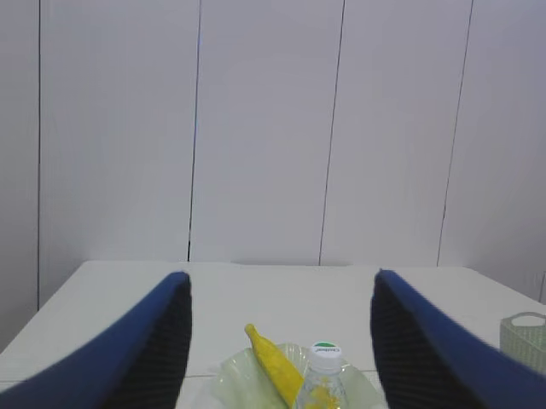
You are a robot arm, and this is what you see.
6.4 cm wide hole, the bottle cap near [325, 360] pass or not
Yes
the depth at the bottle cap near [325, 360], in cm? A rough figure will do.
39 cm
